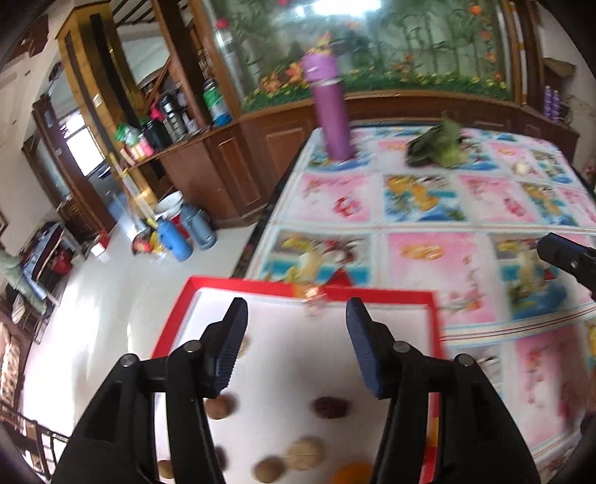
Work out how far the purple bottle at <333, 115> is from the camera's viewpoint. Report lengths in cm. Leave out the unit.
37.9

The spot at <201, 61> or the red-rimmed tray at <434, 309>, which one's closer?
red-rimmed tray at <434, 309>

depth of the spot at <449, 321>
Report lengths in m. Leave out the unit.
0.178

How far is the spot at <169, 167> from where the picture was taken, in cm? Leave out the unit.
133.9

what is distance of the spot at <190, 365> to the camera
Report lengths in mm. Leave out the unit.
65

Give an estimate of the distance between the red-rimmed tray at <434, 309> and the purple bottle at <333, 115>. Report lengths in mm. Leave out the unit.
370

